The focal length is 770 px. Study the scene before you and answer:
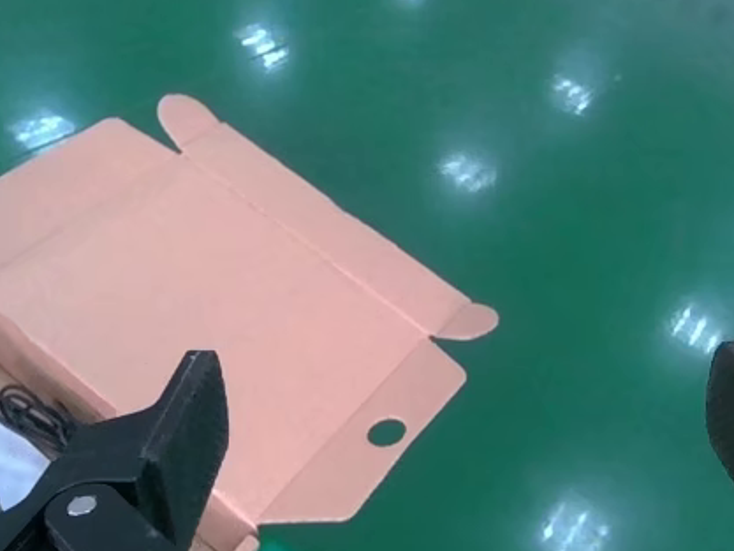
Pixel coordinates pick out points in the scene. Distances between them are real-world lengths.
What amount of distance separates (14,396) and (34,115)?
0.239 m

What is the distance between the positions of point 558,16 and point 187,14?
358 mm

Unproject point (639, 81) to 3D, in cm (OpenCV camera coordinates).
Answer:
(25.7, -18.2, 72.0)

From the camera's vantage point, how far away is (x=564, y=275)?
55.5 centimetres

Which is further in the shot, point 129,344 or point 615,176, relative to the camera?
point 615,176

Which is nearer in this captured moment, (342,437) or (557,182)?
(342,437)

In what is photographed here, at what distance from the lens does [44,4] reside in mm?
666

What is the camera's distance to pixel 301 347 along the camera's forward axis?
0.478m

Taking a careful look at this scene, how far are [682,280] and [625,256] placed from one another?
0.152ft

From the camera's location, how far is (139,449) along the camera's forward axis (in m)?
0.115

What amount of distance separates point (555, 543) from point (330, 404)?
15.4cm

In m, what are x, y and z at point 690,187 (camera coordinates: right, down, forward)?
(0.274, -0.074, 0.637)

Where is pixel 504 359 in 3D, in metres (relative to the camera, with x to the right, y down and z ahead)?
(0.091, 0.056, 0.501)

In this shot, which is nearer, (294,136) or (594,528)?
(594,528)

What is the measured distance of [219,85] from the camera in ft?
2.063

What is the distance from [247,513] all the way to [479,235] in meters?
0.271

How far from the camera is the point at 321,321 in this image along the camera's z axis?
19.44 inches

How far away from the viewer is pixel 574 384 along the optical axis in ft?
1.626

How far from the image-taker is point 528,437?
46.5cm

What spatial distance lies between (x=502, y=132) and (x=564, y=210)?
0.094 m

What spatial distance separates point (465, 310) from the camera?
0.522 meters
